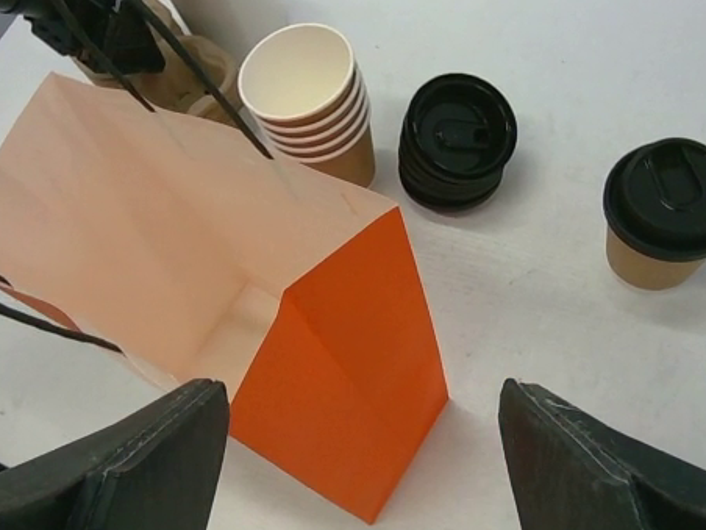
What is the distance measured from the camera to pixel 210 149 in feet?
1.020

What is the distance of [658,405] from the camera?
0.429 m

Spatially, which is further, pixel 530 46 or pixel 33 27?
pixel 530 46

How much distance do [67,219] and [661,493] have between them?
0.344 m

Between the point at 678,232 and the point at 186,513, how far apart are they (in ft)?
1.159

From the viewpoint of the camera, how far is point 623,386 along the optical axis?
17.32 inches

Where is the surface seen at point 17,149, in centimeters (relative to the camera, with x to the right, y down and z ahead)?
(-16.8, -5.8, 31.2)

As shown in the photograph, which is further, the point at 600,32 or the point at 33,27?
the point at 600,32

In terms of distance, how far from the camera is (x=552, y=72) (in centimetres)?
57.6

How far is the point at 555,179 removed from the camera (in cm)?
52.6

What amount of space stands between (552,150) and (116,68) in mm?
376

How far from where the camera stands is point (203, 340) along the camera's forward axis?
1.707 ft

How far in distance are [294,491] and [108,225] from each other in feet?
0.779

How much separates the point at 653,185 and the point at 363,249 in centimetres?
24.4

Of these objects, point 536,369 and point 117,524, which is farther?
point 536,369

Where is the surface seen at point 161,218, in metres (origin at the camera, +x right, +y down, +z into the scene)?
(-0.125, -0.030, 0.406)

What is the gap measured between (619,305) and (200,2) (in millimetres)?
472

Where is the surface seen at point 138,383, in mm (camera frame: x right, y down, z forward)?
(-186, 103, 532)

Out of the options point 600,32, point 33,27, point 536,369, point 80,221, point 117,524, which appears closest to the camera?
point 117,524

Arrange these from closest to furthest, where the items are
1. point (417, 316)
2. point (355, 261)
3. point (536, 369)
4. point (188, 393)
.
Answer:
point (188, 393) < point (355, 261) < point (417, 316) < point (536, 369)

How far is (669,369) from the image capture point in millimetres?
437

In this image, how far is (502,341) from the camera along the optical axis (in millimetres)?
475

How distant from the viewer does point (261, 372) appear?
0.747 ft
